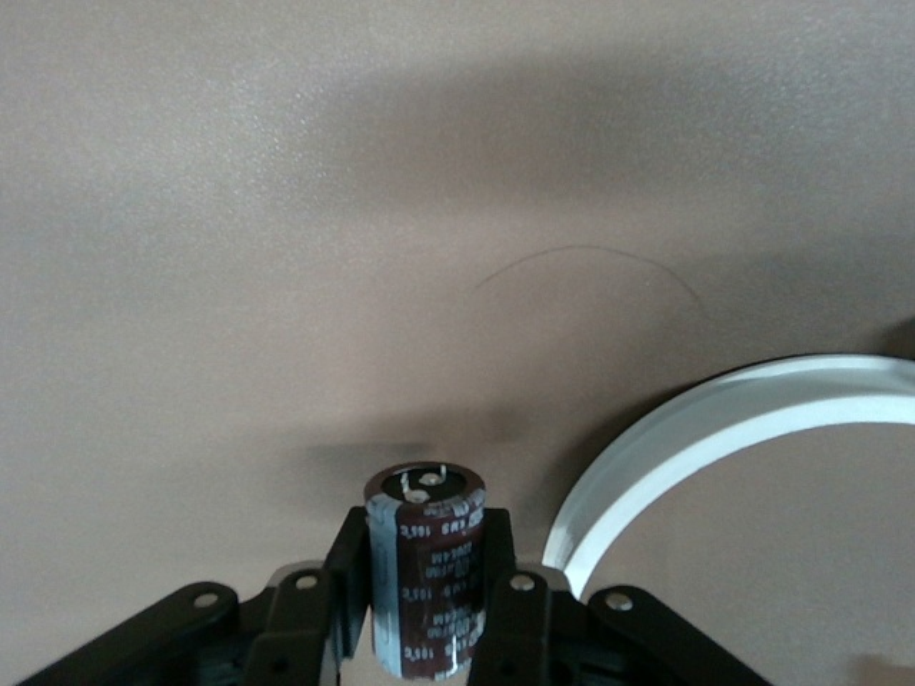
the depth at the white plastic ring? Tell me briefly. The camera sees the white plastic ring at a depth of 15.0 cm.
